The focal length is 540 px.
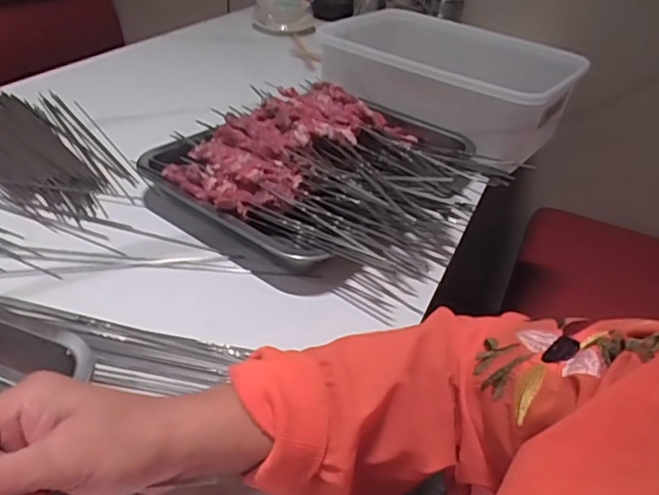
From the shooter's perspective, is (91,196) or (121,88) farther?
(121,88)

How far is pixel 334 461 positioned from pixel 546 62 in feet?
2.774

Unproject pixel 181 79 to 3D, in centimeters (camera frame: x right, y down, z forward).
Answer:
(-31.4, -35.6, 115.2)

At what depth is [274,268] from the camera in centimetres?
52.0

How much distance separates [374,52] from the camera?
0.759 m

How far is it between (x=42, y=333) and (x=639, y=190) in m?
1.304

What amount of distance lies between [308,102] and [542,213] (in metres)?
0.901

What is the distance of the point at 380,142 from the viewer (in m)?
0.635

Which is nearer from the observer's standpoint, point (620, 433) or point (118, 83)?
point (620, 433)

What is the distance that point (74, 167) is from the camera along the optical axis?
0.631 metres

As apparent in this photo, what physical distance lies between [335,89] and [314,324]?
0.352 metres

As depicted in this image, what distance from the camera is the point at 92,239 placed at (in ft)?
1.744

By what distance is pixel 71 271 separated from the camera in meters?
0.492

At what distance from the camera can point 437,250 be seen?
1.872 ft

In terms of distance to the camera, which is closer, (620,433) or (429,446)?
(620,433)

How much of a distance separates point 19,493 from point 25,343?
155 millimetres

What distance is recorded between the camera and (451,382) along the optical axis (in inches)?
13.47

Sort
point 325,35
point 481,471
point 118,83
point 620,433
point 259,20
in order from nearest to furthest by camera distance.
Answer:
1. point 620,433
2. point 481,471
3. point 325,35
4. point 118,83
5. point 259,20

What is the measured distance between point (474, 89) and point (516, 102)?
0.056 metres

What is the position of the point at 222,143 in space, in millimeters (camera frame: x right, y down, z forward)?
(-122, -119, 617)

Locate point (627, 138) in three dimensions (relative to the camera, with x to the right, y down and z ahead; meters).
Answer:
(0.613, -0.224, 1.114)

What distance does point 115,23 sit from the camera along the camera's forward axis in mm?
1769

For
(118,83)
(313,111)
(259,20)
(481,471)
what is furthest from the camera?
(259,20)
